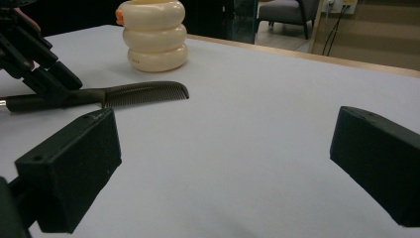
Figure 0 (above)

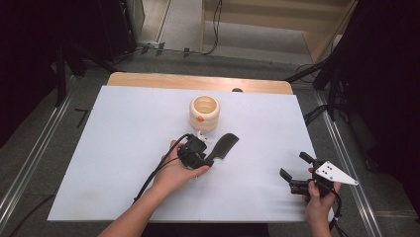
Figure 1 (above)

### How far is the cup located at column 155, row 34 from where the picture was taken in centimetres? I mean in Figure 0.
31.5 centimetres

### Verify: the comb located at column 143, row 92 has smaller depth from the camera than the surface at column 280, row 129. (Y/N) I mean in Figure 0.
N

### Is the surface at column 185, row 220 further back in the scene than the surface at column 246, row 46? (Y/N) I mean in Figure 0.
N

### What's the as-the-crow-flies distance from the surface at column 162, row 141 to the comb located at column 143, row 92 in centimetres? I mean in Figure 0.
10.2 centimetres

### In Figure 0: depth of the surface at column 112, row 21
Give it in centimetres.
134.2 centimetres

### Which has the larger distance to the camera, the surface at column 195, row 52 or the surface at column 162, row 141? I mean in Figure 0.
the surface at column 195, row 52

